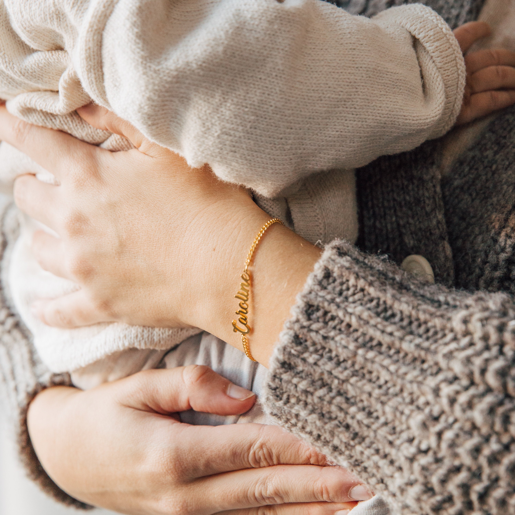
### distance from camera to the spot at pixel (102, 205)? Measure in cm.
29.2 cm

### how far is the spot at pixel (102, 205) from the ribbed cuff at (436, 53) in real life
Measure in cm.
16.9 cm

### Checking: how far is the spot at pixel (415, 48) from the spot at pixel (199, 399)? Measure in cm.
19.0 cm

### Estimate how far from the lens the spot at pixel (370, 118) is. Measure in cm.
25.2 cm

### Depth of the ribbed cuff at (436, 53) from the viewer? Measure in cm.
26.7 cm

### Please tell me the depth of the spot at pixel (199, 399) as seen from the camera. Measure in cm.
28.4 cm

### i need the depth for the spot at pixel (415, 48)
Measure in cm.
27.5 cm

